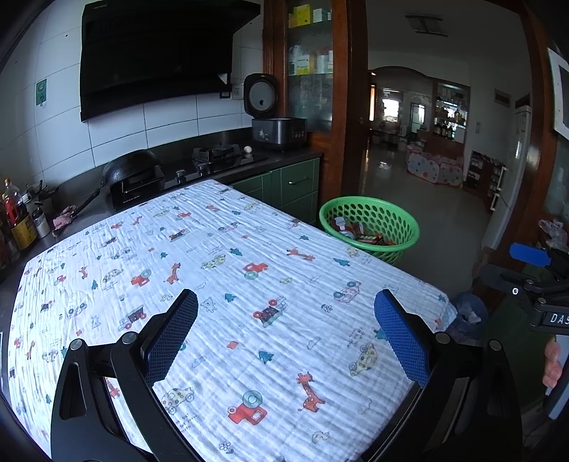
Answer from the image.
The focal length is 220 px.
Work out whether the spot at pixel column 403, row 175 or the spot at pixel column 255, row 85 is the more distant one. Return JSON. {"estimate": "spot at pixel column 403, row 175"}
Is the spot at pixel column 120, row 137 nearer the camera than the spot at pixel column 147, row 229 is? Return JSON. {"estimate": false}
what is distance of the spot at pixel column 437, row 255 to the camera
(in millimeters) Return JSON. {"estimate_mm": 1594}
